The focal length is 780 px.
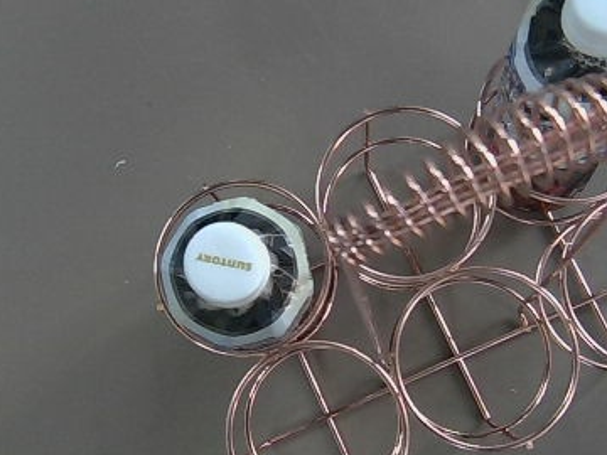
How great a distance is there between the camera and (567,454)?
46.0cm

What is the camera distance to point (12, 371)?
49.2cm

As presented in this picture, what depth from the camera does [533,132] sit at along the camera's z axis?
171 millimetres

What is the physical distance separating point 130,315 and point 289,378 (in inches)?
4.23

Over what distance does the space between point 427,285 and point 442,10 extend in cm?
17.8

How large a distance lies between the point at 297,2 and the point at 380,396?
258 mm

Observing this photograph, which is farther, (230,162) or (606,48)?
(230,162)

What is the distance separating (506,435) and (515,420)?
0.010 meters

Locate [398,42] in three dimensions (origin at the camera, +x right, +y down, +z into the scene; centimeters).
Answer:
(6.1, -11.8, 50.8)

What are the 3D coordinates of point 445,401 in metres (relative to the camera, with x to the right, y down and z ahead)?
(0.086, 0.106, 0.469)

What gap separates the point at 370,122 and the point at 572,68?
0.653ft

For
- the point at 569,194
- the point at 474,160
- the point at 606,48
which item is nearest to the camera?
the point at 474,160

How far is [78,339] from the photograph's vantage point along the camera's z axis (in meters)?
0.492

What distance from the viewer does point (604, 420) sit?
46.1 cm

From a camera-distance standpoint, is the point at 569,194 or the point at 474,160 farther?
the point at 569,194

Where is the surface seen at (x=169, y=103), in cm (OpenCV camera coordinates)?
(-8.6, -8.0, 51.3)

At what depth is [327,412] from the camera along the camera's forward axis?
0.471 metres

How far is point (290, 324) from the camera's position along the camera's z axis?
0.314 m

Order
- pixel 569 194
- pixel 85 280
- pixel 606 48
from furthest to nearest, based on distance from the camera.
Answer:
1. pixel 85 280
2. pixel 569 194
3. pixel 606 48

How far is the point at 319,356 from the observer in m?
0.479

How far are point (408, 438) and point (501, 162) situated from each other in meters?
0.329

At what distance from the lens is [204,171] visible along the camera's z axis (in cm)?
50.4
